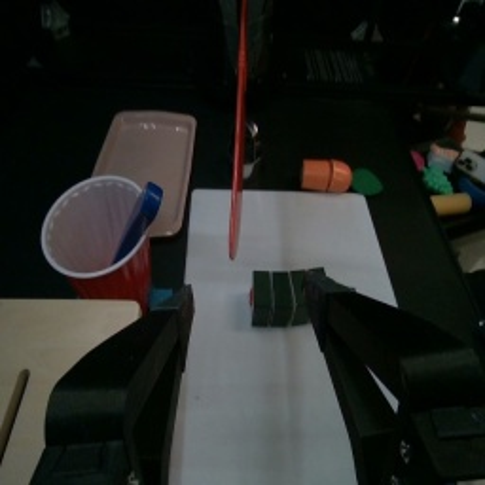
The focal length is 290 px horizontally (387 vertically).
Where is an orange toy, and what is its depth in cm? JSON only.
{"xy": [326, 175], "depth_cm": 46.0}
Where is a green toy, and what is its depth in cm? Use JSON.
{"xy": [366, 184], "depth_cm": 48.1}
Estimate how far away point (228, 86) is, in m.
0.593
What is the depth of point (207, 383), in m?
0.317
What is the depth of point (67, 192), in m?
0.298
